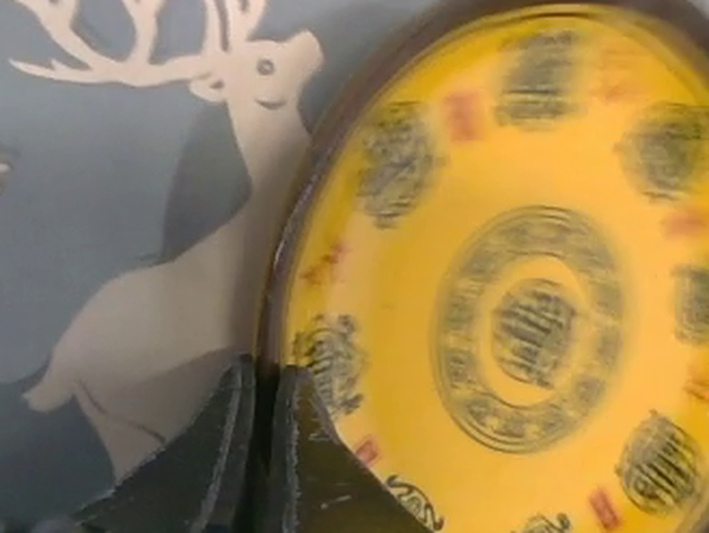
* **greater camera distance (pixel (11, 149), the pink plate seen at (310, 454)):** No pink plate in this image
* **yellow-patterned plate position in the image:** (539, 326)
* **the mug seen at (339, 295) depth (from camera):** Not visible
